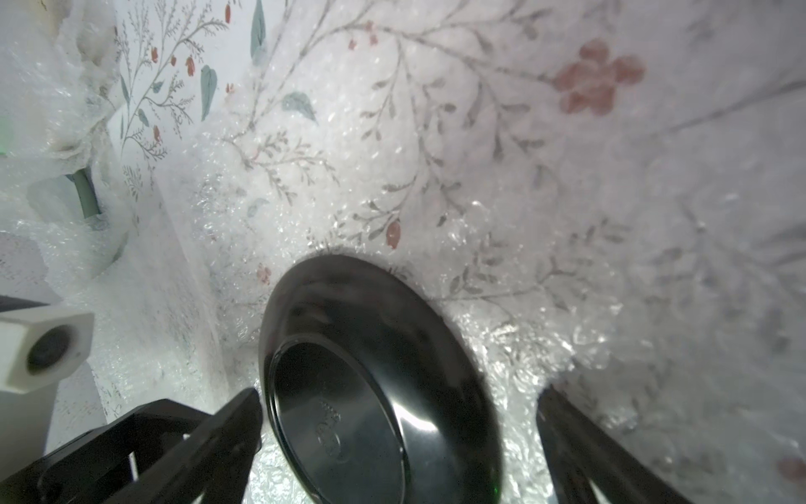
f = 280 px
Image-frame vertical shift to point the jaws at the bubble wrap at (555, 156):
Up.
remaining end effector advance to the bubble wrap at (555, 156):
1.0 in.
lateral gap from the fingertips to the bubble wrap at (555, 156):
Right 1.8 in.
